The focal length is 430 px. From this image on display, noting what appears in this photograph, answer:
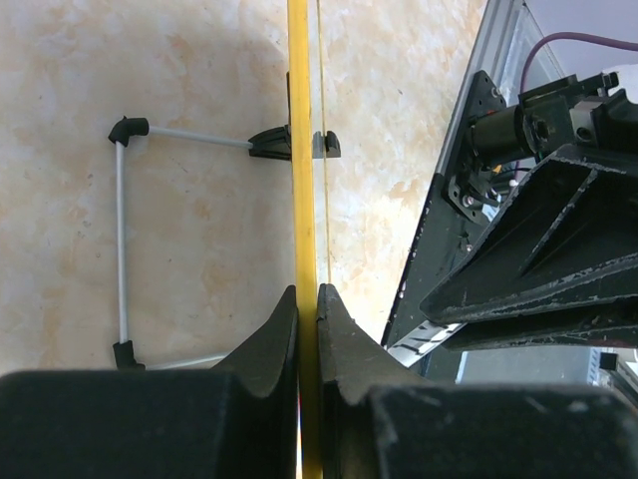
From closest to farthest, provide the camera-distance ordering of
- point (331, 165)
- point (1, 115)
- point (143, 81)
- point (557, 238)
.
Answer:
1. point (557, 238)
2. point (1, 115)
3. point (143, 81)
4. point (331, 165)

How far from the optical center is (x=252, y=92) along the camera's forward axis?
0.33m

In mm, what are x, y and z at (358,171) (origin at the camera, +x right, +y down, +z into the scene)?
(36, -63, 401)

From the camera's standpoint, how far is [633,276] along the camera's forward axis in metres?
0.13

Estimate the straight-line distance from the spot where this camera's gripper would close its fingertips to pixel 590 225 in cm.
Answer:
10.4

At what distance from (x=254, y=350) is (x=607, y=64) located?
2.695 ft

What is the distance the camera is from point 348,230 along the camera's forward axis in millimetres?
386

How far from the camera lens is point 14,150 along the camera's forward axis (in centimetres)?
22.7

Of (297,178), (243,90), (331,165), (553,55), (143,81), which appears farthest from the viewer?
(553,55)

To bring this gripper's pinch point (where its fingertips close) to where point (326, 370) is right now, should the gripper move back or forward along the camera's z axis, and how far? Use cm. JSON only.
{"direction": "back", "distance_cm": 6.9}

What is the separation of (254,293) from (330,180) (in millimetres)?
124

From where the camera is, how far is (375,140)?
421 millimetres

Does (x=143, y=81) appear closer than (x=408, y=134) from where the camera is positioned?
Yes

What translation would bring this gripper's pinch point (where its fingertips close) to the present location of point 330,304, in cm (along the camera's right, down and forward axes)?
(0.6, -0.1, -3.0)

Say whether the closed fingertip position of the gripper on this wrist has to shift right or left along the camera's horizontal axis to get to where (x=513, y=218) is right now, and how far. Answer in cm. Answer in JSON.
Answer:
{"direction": "right", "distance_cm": 8.1}

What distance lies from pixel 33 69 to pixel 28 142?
0.04 m

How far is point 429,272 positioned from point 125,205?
309 mm

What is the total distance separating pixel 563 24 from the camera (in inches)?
26.83

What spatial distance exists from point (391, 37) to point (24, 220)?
38.1cm

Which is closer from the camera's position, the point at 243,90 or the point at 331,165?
the point at 243,90

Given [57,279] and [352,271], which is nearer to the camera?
[57,279]

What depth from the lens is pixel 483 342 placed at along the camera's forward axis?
162 millimetres

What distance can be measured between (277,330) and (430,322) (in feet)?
0.29

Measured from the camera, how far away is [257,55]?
33.7 cm

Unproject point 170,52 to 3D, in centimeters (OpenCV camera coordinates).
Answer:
(-10.1, -12.7, 28.9)

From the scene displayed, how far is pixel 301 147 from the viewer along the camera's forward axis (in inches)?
4.78

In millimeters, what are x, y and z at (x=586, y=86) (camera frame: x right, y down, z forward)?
(249, -142, 401)
